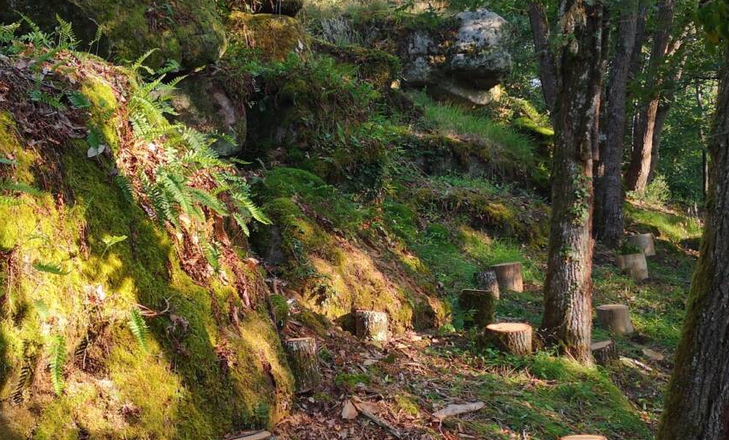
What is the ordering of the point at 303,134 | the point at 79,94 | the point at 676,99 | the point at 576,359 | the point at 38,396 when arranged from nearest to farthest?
the point at 38,396
the point at 79,94
the point at 576,359
the point at 303,134
the point at 676,99

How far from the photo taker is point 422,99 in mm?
15963

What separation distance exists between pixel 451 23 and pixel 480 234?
7295 mm

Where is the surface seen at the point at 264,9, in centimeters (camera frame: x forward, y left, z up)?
(1210, 176, 370)

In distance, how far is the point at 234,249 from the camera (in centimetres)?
592

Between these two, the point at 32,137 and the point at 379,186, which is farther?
the point at 379,186

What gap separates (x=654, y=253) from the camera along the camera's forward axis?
1424cm

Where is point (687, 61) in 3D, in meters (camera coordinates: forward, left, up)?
(12.72, -5.95, 2.93)

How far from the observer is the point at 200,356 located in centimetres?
473

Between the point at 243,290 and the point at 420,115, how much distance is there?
33.2ft

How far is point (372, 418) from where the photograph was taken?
5.65m

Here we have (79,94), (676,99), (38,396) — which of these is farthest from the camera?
(676,99)

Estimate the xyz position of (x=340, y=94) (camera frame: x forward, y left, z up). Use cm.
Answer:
(1100, 38, 200)

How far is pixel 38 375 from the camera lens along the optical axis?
3895 millimetres

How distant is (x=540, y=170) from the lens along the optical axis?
1521 centimetres

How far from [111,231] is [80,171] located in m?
0.47

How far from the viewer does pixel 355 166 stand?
34.7 ft

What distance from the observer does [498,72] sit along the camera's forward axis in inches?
684

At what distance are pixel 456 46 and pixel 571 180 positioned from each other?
33.7 ft

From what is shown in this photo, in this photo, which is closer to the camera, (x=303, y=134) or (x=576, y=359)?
(x=576, y=359)

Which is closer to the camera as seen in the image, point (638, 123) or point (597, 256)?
point (597, 256)

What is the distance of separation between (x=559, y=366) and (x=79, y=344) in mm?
4984

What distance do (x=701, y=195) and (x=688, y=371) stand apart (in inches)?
753
